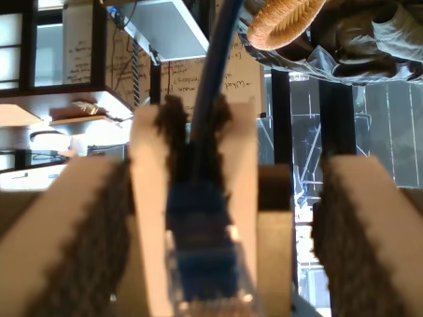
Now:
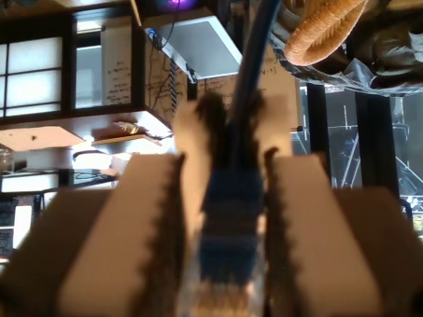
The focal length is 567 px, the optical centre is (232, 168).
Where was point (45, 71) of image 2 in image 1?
[3, 48]
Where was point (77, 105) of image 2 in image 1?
[35, 84]
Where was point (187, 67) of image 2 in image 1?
[150, 48]
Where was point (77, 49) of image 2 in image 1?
[38, 27]
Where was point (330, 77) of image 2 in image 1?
[293, 64]
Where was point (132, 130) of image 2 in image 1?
[91, 111]
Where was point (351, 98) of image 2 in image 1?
[315, 86]
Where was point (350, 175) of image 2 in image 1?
[312, 163]
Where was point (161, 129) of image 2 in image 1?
[122, 110]
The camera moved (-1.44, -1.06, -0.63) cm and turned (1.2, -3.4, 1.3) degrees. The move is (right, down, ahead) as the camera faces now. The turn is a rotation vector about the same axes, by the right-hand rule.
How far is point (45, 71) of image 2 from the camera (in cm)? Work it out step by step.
Match in image 1: (3, 48)
Lens distortion: small
Without the rotation = (3, 48) rotated by (-1.2, 3.4, -1.3) degrees = (40, 68)
Parallax in x = 40 - 45 = -5 px, too small to triangulate
Estimated depth: about 226.4 cm
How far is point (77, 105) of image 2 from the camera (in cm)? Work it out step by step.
Match in image 1: (35, 84)
Lens distortion: small
Without the rotation = (35, 84) rotated by (-1.2, 3.4, -1.3) degrees = (71, 102)
Parallax in x = 71 - 77 = -6 px, too small to triangulate
Estimated depth: about 227.7 cm
